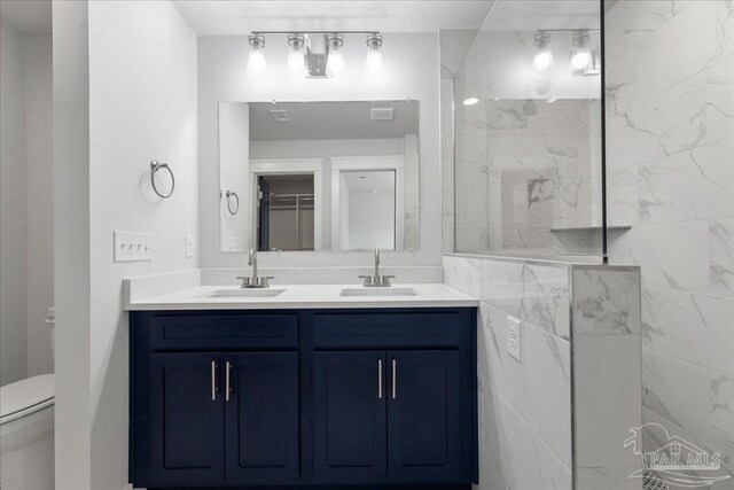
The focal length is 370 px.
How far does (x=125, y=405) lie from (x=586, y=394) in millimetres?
1650

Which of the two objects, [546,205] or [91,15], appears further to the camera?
[91,15]

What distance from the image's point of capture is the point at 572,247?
37.3 inches

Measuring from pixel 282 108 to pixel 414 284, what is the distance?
129 centimetres

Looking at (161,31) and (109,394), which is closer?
(109,394)

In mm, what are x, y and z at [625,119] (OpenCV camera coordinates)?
(1030, -498, 1463)

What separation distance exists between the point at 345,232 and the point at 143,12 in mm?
1398

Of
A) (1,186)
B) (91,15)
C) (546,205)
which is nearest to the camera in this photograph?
(546,205)

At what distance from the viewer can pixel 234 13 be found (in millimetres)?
1983

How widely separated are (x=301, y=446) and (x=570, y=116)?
5.00ft

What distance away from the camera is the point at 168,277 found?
1763mm

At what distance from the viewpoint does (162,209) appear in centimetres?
176

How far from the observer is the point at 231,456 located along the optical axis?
4.96ft

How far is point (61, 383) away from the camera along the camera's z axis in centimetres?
128

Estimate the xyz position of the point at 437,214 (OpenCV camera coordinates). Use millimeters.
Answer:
(420, -185, 2189)

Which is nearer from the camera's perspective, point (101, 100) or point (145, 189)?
point (101, 100)

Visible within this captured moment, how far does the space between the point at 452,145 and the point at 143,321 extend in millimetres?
1791

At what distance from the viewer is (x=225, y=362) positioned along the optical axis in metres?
1.52

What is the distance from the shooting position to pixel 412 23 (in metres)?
2.08

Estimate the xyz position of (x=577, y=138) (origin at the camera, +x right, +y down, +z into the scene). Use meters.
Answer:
(0.53, -0.27, 0.93)

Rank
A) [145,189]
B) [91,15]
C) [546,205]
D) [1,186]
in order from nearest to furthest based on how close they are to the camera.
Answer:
[546,205] → [91,15] → [145,189] → [1,186]

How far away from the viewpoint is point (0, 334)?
1.95m

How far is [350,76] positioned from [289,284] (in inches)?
50.3
